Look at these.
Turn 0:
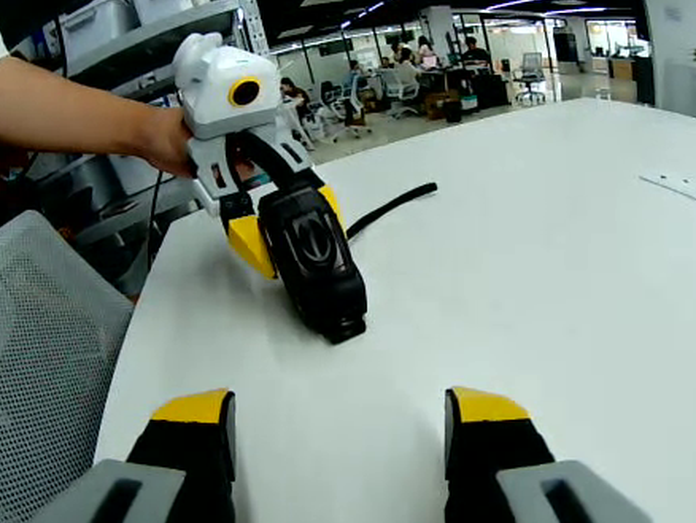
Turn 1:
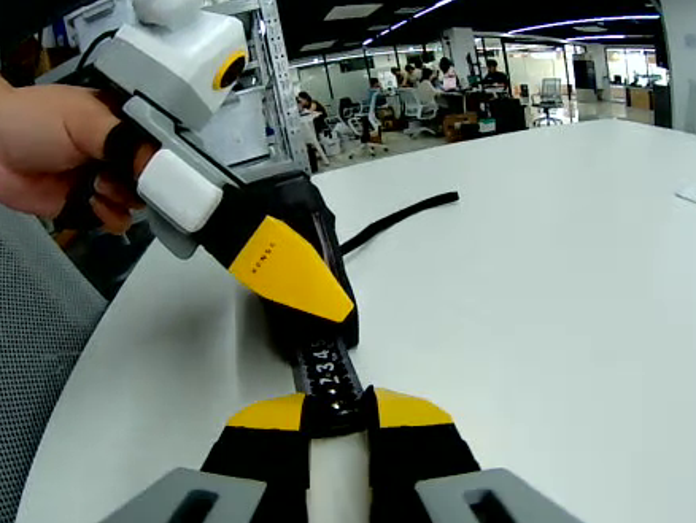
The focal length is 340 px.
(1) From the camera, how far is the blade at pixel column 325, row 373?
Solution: 137 mm.
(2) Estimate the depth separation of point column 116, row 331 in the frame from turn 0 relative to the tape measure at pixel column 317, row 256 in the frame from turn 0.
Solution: 80 mm.
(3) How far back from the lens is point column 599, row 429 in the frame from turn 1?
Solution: 89 mm.
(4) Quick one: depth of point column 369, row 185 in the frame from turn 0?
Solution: 443 mm.
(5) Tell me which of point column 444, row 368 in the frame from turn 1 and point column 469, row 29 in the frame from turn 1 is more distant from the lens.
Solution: Point column 469, row 29 in the frame from turn 1.
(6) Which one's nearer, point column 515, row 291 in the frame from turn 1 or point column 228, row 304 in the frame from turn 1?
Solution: Point column 515, row 291 in the frame from turn 1.
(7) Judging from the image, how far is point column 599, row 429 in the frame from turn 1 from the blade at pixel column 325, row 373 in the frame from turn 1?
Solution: 117 mm.
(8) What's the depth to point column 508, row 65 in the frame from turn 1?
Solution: 4642 mm.
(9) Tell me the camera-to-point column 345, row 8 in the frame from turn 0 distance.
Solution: 4720 mm.
